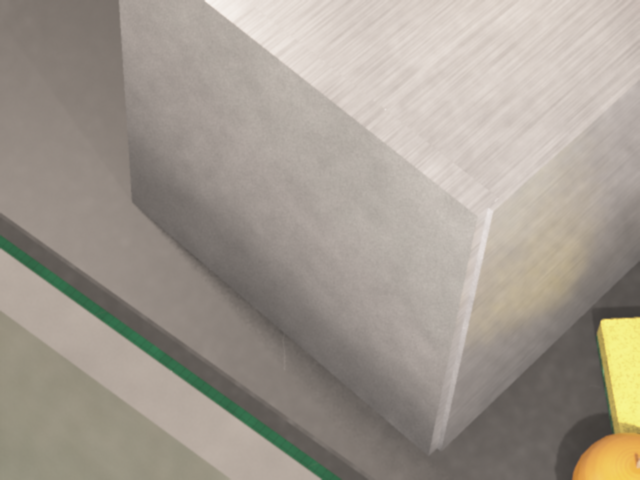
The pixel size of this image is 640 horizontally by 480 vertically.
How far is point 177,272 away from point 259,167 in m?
0.178

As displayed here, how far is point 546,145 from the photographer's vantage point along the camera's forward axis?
3.495ft

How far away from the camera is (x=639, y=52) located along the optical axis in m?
1.103

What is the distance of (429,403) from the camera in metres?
1.225

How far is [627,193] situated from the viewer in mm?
1227

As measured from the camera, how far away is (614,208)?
1226mm

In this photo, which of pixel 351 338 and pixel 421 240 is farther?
pixel 351 338

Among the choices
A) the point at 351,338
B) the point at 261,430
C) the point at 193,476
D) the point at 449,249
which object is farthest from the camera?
the point at 261,430

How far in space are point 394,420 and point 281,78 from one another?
285 mm

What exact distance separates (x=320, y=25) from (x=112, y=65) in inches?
14.52

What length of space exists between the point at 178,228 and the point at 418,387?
0.733 ft

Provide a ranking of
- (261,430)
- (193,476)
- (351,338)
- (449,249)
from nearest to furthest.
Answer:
(193,476) < (449,249) < (351,338) < (261,430)

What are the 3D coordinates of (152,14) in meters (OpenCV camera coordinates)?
(-0.100, -0.135, 1.167)

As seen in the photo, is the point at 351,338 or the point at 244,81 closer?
the point at 244,81

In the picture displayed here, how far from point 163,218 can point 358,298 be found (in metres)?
0.203

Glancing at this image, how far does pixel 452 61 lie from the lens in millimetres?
1094

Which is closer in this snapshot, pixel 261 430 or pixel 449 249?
pixel 449 249

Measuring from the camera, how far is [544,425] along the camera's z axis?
129.3 cm

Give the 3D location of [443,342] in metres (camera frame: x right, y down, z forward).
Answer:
(0.073, 0.061, 1.159)

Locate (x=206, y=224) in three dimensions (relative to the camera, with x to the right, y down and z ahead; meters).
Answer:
(-0.076, -0.010, 1.304)

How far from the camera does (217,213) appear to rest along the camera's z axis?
128.0cm

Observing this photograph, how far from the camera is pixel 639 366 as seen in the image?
1292 mm

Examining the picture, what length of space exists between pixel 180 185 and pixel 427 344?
0.221 m
